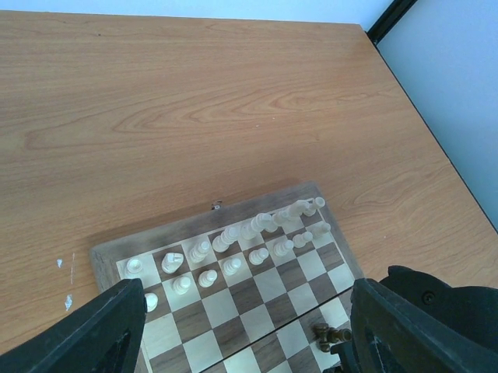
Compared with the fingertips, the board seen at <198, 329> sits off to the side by 0.047 m to the left.
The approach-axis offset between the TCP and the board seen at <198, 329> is 0.132 m.
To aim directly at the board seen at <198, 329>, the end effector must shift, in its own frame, down.
